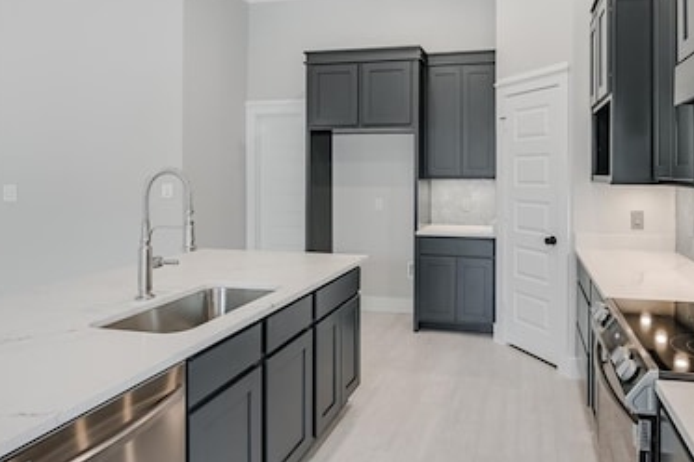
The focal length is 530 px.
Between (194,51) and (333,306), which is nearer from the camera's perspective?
(333,306)

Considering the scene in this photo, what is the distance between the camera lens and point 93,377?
4.77 feet

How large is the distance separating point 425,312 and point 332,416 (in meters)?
2.01

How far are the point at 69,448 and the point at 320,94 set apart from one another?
13.4 ft

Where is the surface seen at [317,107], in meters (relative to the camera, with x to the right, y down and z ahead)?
(-0.26, -1.19, 5.03)

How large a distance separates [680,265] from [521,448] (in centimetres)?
129

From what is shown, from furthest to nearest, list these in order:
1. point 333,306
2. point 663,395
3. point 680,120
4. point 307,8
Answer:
point 307,8, point 333,306, point 680,120, point 663,395

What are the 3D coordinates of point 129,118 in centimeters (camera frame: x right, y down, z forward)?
(-181, -98, 474)

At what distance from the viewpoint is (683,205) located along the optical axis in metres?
3.02

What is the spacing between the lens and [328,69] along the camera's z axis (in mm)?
4953

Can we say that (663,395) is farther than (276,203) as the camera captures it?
No

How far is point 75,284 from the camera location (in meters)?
2.54

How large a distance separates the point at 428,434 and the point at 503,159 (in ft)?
7.42

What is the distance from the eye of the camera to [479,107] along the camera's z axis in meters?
4.62

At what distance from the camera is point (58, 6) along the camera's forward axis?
14.9ft

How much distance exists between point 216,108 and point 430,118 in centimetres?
208

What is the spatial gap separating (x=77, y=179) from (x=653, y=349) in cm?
455

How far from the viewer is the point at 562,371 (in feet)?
11.9

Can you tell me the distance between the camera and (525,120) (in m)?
3.93

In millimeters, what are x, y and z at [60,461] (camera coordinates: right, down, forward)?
(-613, 494, 1327)

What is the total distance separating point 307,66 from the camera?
16.5ft

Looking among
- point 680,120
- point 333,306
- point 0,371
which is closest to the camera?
point 0,371

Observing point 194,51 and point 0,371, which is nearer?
point 0,371
